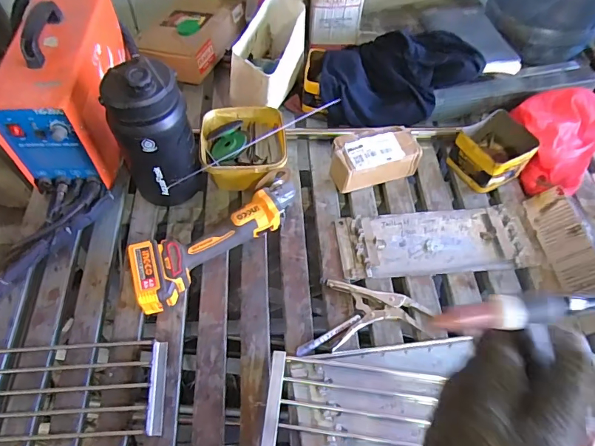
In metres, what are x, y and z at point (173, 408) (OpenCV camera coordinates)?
(-0.201, 0.301, 0.634)

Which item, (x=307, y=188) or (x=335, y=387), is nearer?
(x=335, y=387)

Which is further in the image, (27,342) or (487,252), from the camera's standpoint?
(487,252)

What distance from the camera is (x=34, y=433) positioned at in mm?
593

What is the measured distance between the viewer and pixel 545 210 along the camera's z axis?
0.853 meters

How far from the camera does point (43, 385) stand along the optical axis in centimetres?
63.9

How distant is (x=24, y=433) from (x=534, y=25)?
1325 millimetres

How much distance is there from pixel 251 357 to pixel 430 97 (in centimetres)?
66.8

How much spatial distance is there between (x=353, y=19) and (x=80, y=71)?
65.3 centimetres

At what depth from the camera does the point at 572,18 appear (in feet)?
3.382

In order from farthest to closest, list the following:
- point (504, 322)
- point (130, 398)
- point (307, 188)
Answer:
1. point (307, 188)
2. point (130, 398)
3. point (504, 322)

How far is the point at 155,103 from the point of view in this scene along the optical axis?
25.66 inches

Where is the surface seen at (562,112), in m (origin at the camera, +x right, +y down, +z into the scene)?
(0.527, -0.218, 0.902)

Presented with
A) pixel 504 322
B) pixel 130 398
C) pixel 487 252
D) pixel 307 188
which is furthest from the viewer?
pixel 307 188

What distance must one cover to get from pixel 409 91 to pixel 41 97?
0.732m

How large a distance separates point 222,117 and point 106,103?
10.87 inches

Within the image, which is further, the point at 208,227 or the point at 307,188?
the point at 307,188

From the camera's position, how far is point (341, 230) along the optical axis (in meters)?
0.833

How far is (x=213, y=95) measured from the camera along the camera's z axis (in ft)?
3.360

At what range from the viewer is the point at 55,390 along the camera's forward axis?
63.7 centimetres

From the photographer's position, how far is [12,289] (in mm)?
731

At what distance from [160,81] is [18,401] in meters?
0.568

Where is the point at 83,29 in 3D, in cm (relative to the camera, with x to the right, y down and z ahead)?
(-40.2, -36.0, 76.7)
